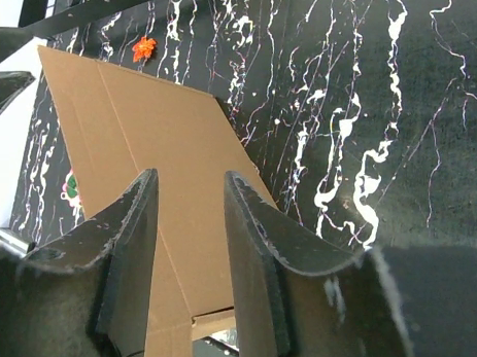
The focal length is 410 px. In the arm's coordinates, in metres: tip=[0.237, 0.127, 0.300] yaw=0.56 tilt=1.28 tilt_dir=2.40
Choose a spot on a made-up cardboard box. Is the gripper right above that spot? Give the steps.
Made-up cardboard box: at (130, 121)
Where the gripper would land: (408, 218)
Offset right in the image ≈ -0.174 m
Offset up in the image ≈ 0.086 m
Image right, in the arm's axes = (cos(yaw), sin(yaw)) = (cos(0.56), sin(0.56)) = (0.847, 0.531)
Image up, in the arm's axes = (-sin(yaw), cos(yaw)) = (-0.531, 0.847)
Move = offset right × image right + offset up × image up = -0.174 × (0.847, 0.531) + 0.086 × (-0.531, 0.847) = (-0.193, -0.020) m
New position = tip + move = (0.237, 0.127) + (-0.193, -0.020) = (0.044, 0.107) m
Length of the move = √((-0.193)² + (-0.020)²) = 0.194 m
Lined up (within 0.02 m)? 0.194 ≥ 0.02, so no
